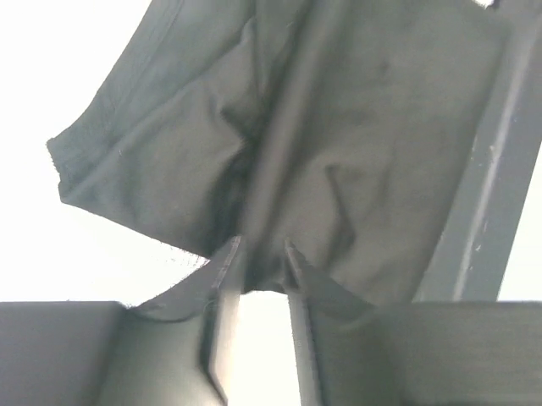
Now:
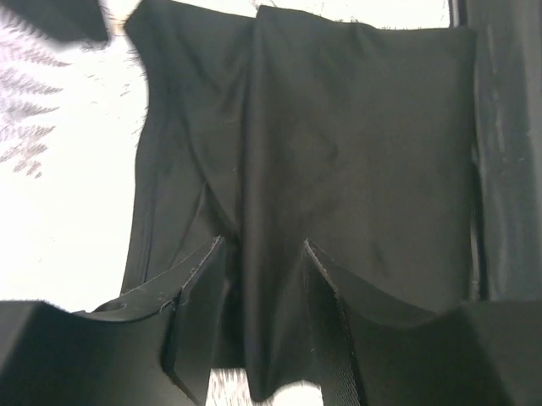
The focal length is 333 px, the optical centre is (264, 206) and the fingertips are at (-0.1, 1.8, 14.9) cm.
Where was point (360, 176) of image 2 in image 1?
[396, 101]
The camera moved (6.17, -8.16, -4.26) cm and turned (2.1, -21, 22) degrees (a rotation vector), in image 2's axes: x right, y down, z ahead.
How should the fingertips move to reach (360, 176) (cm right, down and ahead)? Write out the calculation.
Same point in image 1: (396, 101)
Lens distortion: small
Without the rotation = (396, 101) rotated by (-2.1, 21, -22) degrees = (498, 16)
Parallax in y = 16 - 176 = -160 px
Pixels from centre = 16 - 206 = -190 px
Depth = (focal length · move down - pixels from centre · move ahead) / parallax = (333 · (-8.16) - (-190) · (-4.26)) / (-160) = (-2717.28 - 809.4) / (-160) = -3526.68 / (-160) = 22.0 cm
Right of the camera = (x - centre x) · depth / focal length = (360 - 264) · 22.0 / 333 = 6.3 cm
Down from the camera = (y - centre y) · depth / focal length = (176 - 206) · 22.0 / 333 = -2.0 cm
From the fingertips = (right, down, depth) - fingertips = (6.3, -2.0, 22.0) - (-0.1, 1.8, 14.9) = (6.4, -3.8, 7.1) cm
Between the fingers? no
